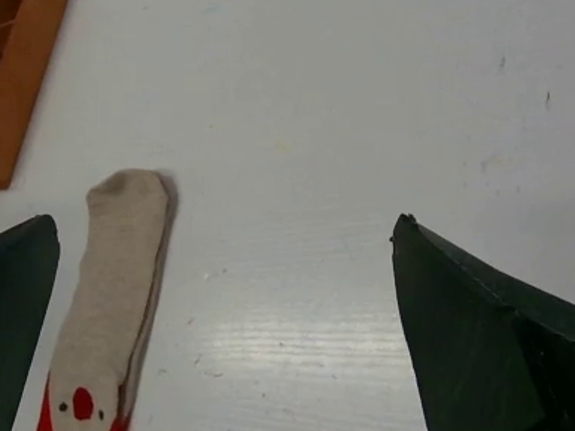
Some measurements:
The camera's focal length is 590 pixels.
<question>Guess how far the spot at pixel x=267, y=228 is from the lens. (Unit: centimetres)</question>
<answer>40 centimetres.</answer>
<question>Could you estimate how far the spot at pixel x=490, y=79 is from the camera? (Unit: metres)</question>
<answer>0.35 metres.</answer>
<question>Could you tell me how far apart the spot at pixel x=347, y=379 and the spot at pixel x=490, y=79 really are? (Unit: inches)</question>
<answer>8 inches.</answer>
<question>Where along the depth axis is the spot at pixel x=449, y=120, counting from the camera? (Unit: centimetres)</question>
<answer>36 centimetres.</answer>
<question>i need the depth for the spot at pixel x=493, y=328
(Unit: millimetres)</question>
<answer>92 millimetres.</answer>
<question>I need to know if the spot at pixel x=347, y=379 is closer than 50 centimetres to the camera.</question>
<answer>Yes.</answer>
